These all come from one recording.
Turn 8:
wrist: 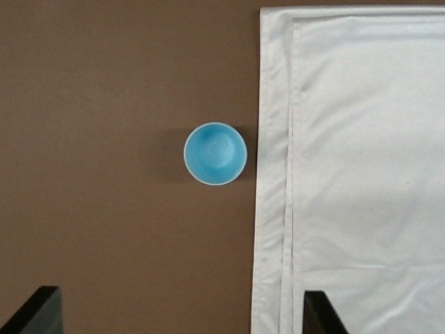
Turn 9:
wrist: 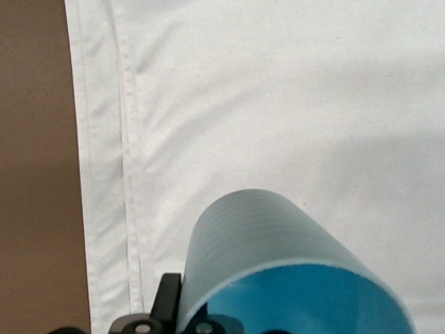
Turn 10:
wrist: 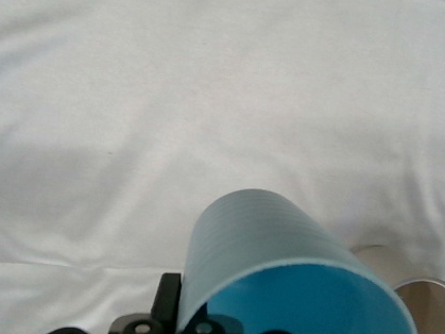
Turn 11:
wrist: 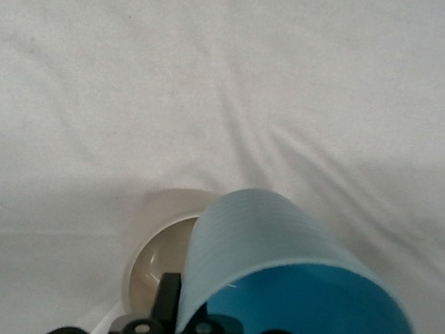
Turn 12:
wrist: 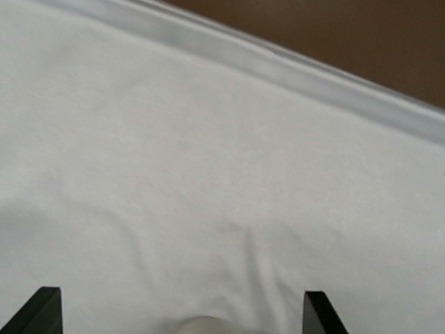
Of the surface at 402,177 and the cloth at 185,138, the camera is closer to the cloth at 185,138.
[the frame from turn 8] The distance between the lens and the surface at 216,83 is 58 cm.
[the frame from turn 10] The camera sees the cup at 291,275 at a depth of 20 cm.
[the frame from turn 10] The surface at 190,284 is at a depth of 14 cm.
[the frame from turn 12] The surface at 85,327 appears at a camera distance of 41 cm.
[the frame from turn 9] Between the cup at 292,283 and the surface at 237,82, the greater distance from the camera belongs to the surface at 237,82.
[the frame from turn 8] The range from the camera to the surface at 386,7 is 56 cm.
